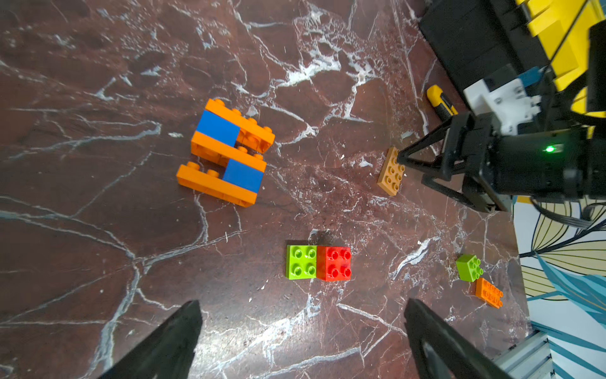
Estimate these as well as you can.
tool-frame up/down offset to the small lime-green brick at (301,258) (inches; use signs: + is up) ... -2.9
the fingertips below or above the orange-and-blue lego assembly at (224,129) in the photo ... below
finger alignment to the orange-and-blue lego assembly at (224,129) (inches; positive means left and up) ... 2.6, 1.9
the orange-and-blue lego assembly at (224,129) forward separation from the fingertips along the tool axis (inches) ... 4.9
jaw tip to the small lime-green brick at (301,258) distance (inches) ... 5.1
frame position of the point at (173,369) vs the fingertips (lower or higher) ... lower
